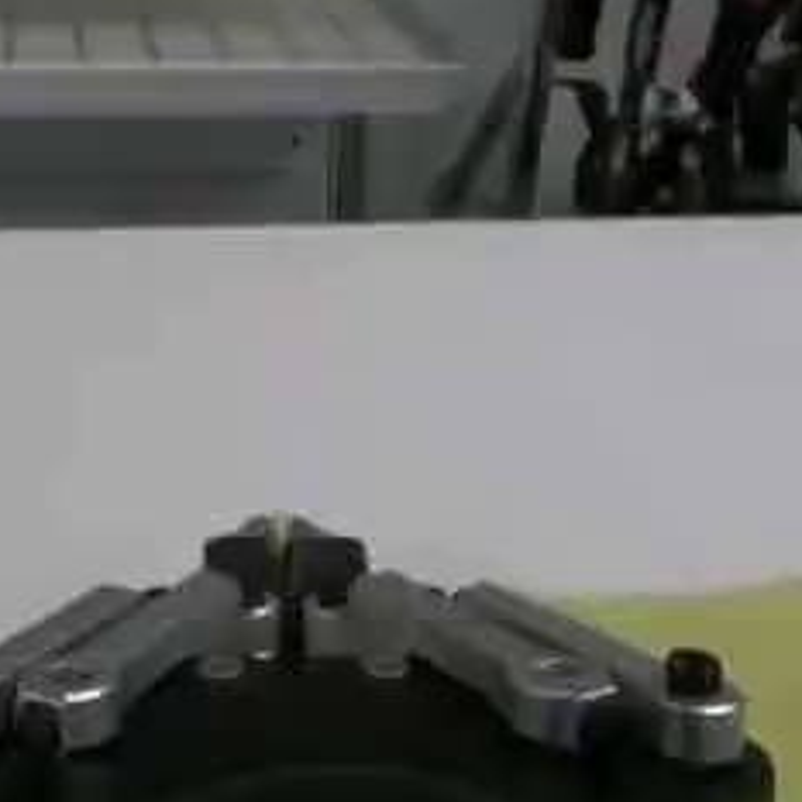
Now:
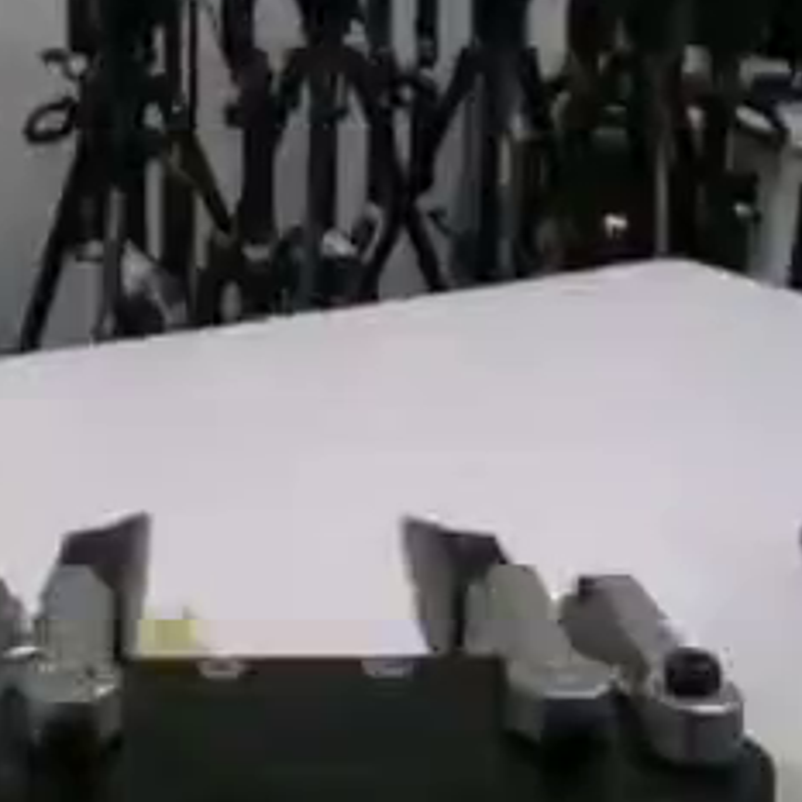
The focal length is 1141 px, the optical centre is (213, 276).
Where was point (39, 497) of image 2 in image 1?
out of view
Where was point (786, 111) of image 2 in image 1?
out of view
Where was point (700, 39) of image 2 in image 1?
out of view
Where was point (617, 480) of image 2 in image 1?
out of view
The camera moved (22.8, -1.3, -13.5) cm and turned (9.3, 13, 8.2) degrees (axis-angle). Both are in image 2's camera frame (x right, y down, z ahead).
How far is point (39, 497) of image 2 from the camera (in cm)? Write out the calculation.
In image 1: out of view, so can't triangulate
Depth ≈ 50.5 cm
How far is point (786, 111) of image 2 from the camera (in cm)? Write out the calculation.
In image 1: out of view, so can't triangulate
Depth ≈ 174.2 cm
